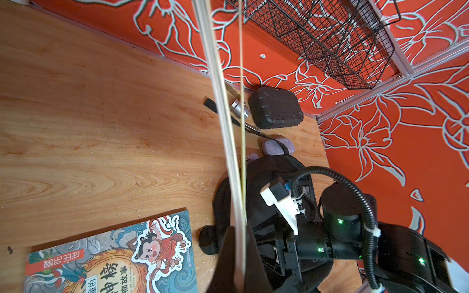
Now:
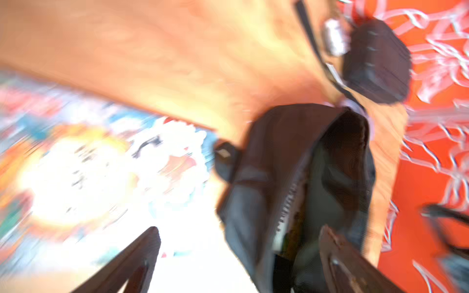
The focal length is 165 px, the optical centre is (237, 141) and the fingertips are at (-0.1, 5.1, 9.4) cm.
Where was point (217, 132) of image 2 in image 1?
[186, 209]
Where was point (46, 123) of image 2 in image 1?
[79, 265]
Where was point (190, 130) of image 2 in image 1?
[167, 219]
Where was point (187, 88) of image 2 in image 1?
[158, 192]
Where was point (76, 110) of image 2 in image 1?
[94, 247]
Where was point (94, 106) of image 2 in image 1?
[104, 238]
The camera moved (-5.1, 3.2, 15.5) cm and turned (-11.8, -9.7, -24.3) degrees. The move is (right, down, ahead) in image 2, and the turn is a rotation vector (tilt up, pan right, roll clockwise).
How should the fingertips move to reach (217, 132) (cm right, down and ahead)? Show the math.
In image 1: (186, 209)
Lens distortion: small, but non-square pixels can throw off triangulation
Depth ≈ 25.6 cm
Right of the camera = (x - centre x) × depth / focal length = (217 - 237) × 25.6 / 165 = -3.1 cm
Down from the camera = (y - centre y) × depth / focal length = (132 - 141) × 25.6 / 165 = -1.4 cm
From the fingertips = (right, down, depth) - fingertips = (-3.1, -1.4, 25.6) - (-0.1, 5.1, 9.4) = (-3.0, -6.5, 16.2) cm
Between the fingers? no
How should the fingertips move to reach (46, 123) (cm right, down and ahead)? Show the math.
In image 1: (79, 265)
Lens distortion: small
Corrected for the turn = (79, 265) rotated by (11.8, 9.7, 24.3) degrees = (112, 154)
Shift in x = 112 - 46 = 66 px
Pixels from centre = 112 - 237 = -125 px
Depth = (focal length × move right - pixels from centre × move ahead) / shift = (165 × (-5.1) - (-125) × 15.5) / 66 = (-841.5 - (-1937.5)) / 66 = 1096 / 66 = 16.6 cm
Right of the camera = (x - centre x) × depth / focal length = (46 - 237) × 16.6 / 165 = -19.2 cm
Down from the camera = (y - centre y) × depth / focal length = (123 - 141) × 16.6 / 165 = -1.8 cm
From the fingertips = (right, down, depth) - fingertips = (-19.2, -1.8, 16.6) - (-0.1, 5.1, 9.4) = (-19.1, -6.9, 7.2) cm
Between the fingers? no
